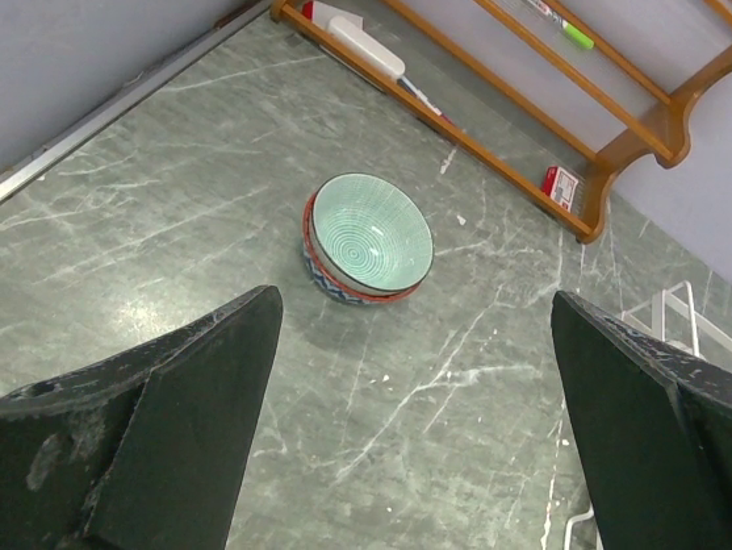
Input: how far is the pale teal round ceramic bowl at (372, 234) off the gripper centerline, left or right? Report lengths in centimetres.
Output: left 4.5 cm
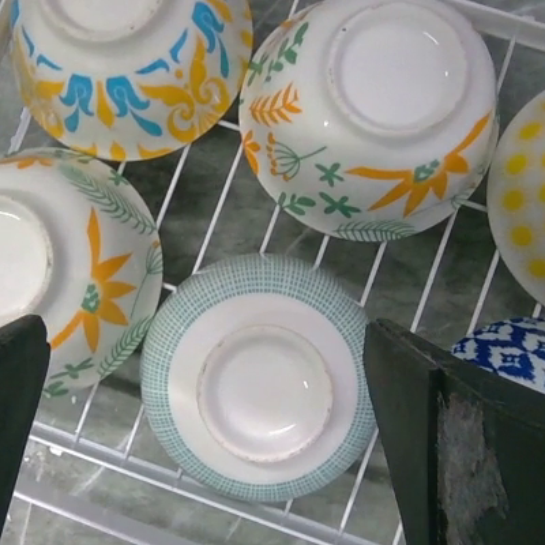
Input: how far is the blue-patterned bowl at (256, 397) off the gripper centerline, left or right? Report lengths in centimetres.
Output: right 1.4 cm
